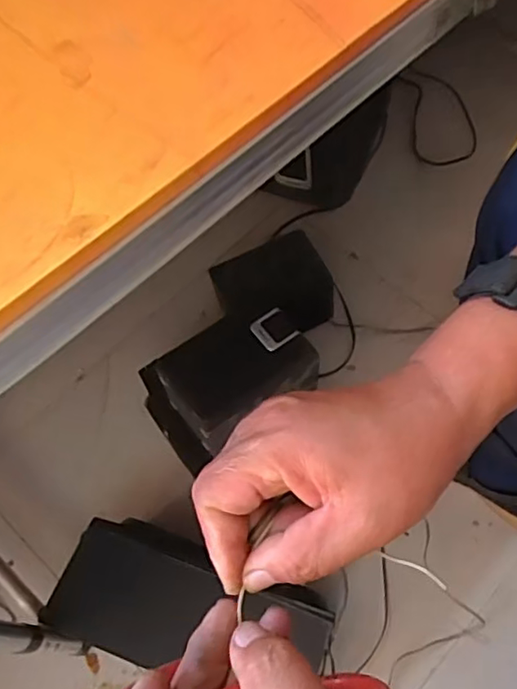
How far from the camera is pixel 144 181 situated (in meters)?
0.29

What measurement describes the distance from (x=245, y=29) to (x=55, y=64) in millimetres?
99

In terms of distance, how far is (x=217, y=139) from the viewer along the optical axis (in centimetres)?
30.1

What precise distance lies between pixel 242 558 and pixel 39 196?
0.19 meters

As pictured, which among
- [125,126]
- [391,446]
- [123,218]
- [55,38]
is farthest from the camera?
[55,38]

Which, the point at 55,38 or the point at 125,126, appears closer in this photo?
the point at 125,126

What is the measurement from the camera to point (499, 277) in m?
0.26

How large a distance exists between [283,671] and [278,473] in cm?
7.4

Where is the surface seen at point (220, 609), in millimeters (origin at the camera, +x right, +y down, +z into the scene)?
(-16, 115, 246)

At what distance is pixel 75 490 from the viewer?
775mm

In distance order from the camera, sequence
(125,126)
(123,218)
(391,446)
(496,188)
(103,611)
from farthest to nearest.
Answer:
(103,611)
(496,188)
(125,126)
(123,218)
(391,446)

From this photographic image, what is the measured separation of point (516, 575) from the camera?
65.9cm

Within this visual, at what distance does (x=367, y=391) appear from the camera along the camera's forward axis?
0.819ft

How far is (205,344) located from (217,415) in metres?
0.12

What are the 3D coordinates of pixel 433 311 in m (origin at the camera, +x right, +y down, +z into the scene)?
(0.298, -0.051, 0.978)

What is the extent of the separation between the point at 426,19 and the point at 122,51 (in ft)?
0.58

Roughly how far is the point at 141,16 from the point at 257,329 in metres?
0.32

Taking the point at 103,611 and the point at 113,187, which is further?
the point at 103,611

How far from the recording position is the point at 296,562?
0.23 metres

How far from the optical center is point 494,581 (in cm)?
65.8

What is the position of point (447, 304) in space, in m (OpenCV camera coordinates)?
(0.321, -0.063, 0.978)

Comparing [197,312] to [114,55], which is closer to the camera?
[114,55]

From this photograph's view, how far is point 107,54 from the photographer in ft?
1.10
